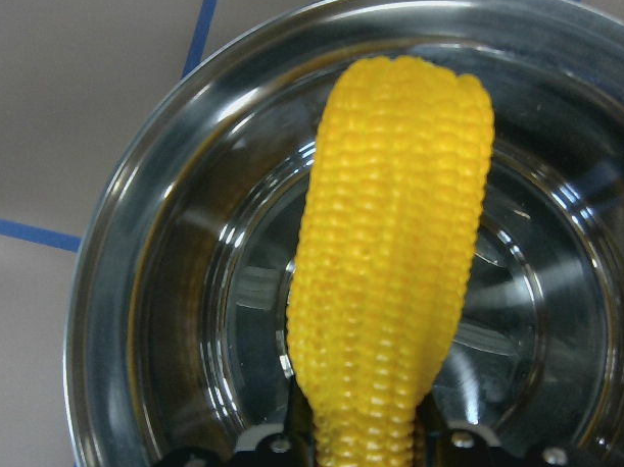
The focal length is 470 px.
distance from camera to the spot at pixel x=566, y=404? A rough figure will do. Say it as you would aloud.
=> Twenty-two centimetres
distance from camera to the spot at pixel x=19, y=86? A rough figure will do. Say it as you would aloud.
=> Thirty-three centimetres
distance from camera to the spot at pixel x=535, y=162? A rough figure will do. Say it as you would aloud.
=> Twenty-one centimetres
